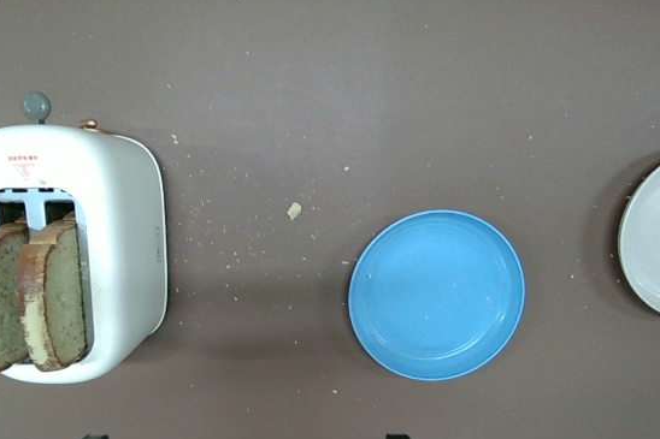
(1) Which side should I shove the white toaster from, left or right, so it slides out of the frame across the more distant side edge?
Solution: left
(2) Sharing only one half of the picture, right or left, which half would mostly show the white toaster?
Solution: left
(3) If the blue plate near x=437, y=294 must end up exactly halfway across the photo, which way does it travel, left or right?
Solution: left
